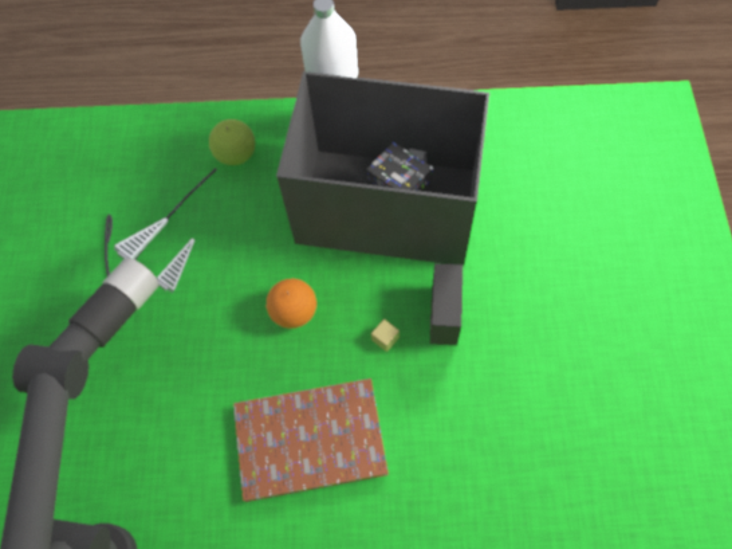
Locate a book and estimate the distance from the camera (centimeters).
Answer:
(309, 440), 112.5 centimeters

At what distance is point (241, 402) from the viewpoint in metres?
1.156

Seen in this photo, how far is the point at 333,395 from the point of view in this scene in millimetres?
1154

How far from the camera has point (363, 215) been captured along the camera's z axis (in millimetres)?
1155

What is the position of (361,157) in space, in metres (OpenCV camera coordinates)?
(-0.009, -0.217, 1.358)

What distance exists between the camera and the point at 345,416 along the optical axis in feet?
3.736

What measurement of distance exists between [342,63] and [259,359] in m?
0.498

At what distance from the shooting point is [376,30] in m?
2.480

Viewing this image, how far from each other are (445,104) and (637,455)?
627mm

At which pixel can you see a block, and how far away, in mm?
(385, 336), 1178 mm

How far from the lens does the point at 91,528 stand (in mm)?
952

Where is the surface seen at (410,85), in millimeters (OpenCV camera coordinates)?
(71, -299, 1154)

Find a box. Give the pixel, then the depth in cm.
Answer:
(447,305), 113.4 cm

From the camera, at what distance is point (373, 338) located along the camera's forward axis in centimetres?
119.7

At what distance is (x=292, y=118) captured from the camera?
1.134 meters

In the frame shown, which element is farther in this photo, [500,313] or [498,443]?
[500,313]

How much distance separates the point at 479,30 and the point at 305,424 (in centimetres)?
176.5

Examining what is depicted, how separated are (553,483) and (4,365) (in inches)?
35.47
